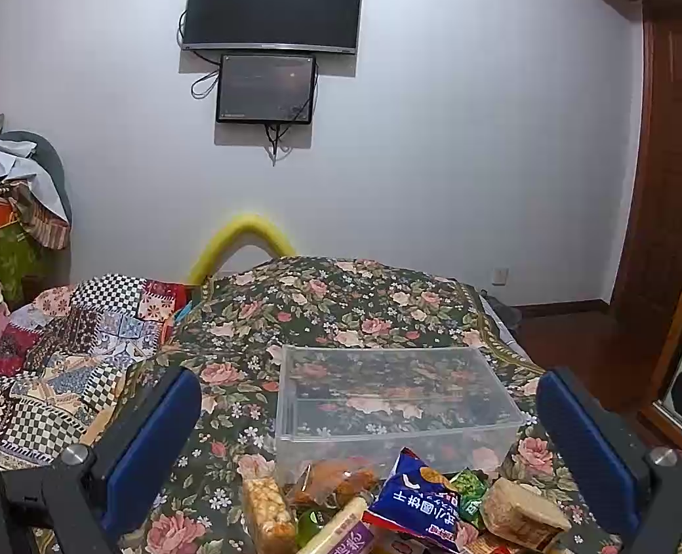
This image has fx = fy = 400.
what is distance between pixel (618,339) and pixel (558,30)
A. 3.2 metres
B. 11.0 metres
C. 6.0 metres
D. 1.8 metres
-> D.
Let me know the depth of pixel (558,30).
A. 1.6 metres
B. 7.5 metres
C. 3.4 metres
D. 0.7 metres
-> A.
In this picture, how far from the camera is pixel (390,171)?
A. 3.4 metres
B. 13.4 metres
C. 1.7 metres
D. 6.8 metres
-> C.
